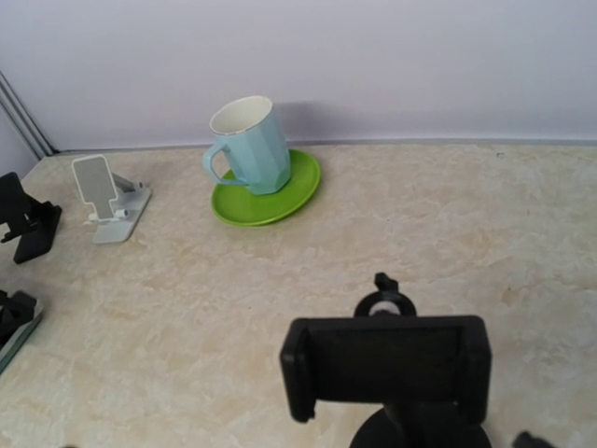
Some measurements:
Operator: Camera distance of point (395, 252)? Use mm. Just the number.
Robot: 500
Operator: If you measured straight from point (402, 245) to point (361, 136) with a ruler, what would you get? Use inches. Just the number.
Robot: 9.5
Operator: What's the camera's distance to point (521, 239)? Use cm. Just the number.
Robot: 46.2
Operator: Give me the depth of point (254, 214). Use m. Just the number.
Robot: 0.606
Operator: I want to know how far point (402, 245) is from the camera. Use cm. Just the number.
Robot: 50.4
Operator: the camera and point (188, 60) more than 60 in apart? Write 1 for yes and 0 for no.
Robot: 0
